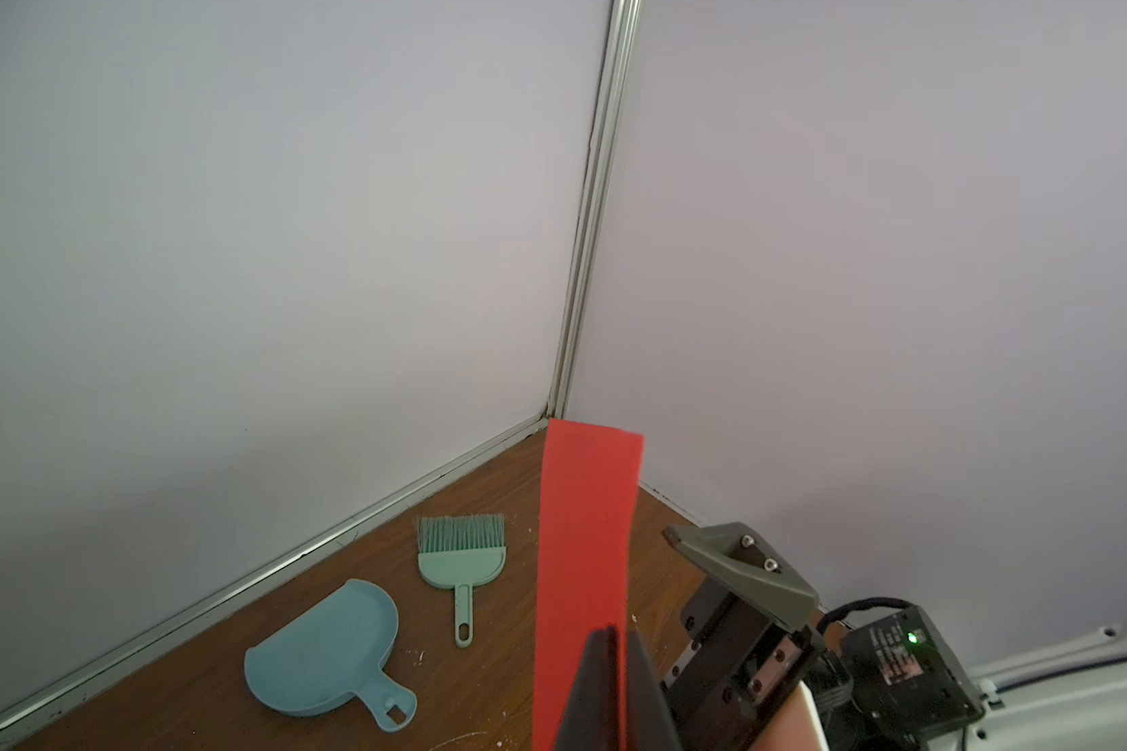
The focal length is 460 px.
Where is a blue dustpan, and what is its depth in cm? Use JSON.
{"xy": [316, 664], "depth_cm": 50.5}
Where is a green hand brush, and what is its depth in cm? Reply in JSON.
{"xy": [461, 543], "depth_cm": 66.3}
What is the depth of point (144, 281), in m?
0.375
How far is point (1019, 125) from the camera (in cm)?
46.7
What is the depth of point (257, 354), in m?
0.468
